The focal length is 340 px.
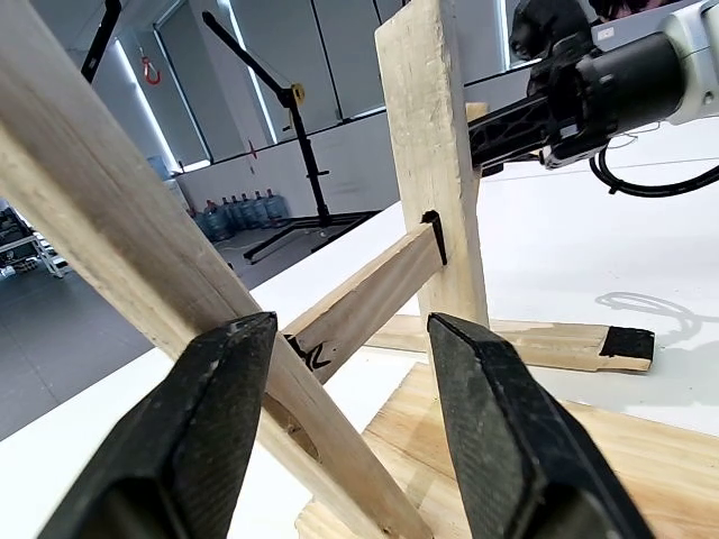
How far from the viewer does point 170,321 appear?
0.262 feet

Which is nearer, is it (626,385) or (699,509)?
(699,509)

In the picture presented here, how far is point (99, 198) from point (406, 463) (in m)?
0.21

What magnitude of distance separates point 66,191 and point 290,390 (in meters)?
0.07

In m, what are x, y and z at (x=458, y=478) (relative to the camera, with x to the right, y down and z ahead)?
(0.022, 0.042, 0.078)

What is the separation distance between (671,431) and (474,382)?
0.679 ft

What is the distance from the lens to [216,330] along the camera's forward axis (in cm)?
7.6

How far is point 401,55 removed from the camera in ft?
0.53

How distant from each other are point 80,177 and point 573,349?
302mm

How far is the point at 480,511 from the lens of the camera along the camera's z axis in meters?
0.07

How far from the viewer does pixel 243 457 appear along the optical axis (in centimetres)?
7.3

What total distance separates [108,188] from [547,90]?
0.786ft

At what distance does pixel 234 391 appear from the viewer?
0.228ft

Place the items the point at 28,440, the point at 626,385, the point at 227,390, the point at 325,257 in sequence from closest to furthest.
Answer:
1. the point at 227,390
2. the point at 626,385
3. the point at 28,440
4. the point at 325,257

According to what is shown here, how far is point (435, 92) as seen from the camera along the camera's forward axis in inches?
6.15

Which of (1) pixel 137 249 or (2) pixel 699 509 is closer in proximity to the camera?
(1) pixel 137 249

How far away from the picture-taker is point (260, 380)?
3.21 inches

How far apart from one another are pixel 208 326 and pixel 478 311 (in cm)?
15.6

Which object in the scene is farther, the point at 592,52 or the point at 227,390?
the point at 592,52

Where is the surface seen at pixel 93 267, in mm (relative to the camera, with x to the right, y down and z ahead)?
(-59, -6, 75)

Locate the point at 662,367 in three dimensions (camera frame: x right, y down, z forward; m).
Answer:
(0.210, 0.052, 0.237)

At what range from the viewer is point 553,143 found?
0.21m

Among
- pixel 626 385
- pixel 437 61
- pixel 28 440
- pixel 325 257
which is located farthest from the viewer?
pixel 325 257
